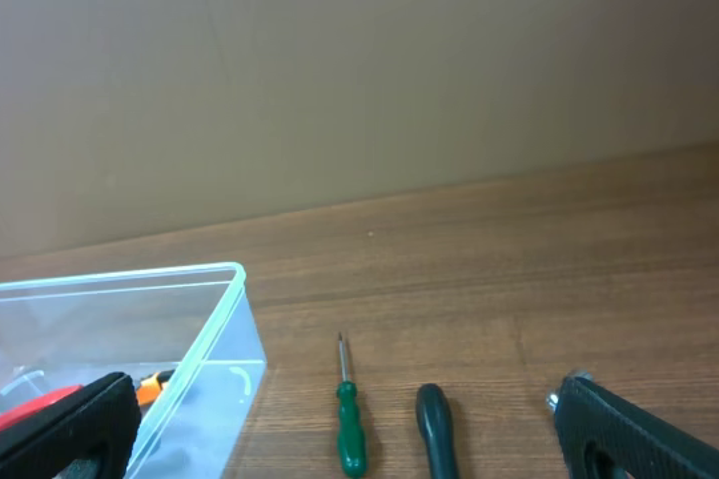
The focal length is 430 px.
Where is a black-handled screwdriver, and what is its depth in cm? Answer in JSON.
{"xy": [430, 403], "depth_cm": 28.6}
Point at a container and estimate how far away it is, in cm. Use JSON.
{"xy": [28, 338], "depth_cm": 41.7}
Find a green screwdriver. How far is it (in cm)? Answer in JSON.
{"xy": [350, 434], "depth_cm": 28.2}
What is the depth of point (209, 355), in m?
0.262
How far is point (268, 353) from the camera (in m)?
0.390
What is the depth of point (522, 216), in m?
0.507
